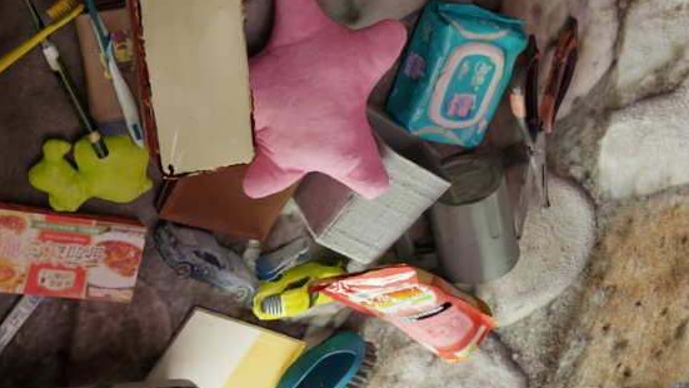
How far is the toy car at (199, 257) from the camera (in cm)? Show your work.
Edge pixels: (153, 237), (259, 282)
True size ≈ 10.7 cm
Size in the image = √((259 - 153)² + (282 - 237)²) = 115 px
Focal length ≈ 1150 px
Depth = focal length · true size / size in the image = 1150 · 10.7 / 115 = 107.0 cm
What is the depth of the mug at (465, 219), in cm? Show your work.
Edge pixels: (465, 152), (465, 287)
True size ≈ 13.3 cm
Size in the image = 287 - 152 = 135 px
Depth = focal length · true size / size in the image = 1150 · 13.3 / 135 = 113.3 cm
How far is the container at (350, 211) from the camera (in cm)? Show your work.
Edge pixels: (416, 137), (318, 244)
True size ≈ 13.4 cm
Size in the image = √((416 - 318)² + (244 - 137)²) = 145 px
Depth = focal length · true size / size in the image = 1150 · 13.4 / 145 = 106.3 cm
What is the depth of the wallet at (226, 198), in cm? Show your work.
Edge pixels: (164, 182), (281, 211)
True size ≈ 11.0 cm
Size in the image = √((281 - 164)² + (211 - 182)²) = 121 px
Depth = focal length · true size / size in the image = 1150 · 11.0 / 121 = 104.5 cm
